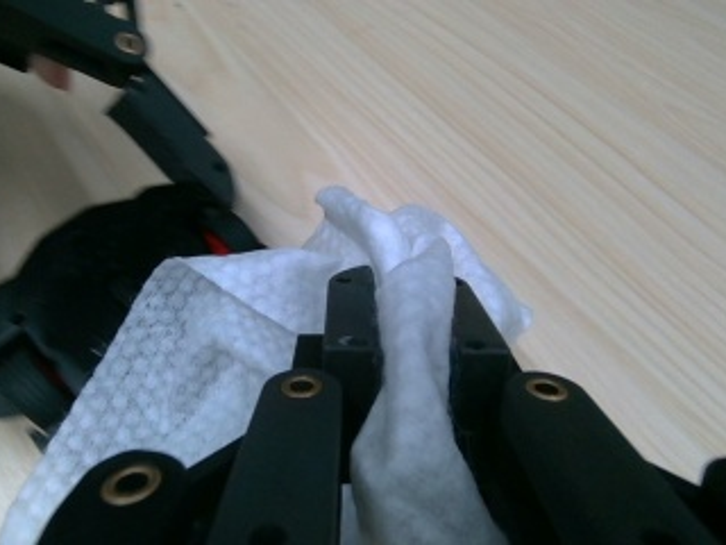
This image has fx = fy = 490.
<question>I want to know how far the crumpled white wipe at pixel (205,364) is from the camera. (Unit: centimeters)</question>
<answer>8.4 cm</answer>
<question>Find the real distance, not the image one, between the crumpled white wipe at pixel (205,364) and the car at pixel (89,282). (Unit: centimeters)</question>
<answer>5.3 cm</answer>
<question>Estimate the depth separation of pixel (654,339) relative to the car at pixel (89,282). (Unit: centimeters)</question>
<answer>5.4 cm</answer>
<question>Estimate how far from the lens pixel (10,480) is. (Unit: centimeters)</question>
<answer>12.0 cm</answer>
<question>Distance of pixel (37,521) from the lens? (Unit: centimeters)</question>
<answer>7.2 cm</answer>
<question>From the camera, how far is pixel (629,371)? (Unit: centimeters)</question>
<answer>16.3 cm</answer>
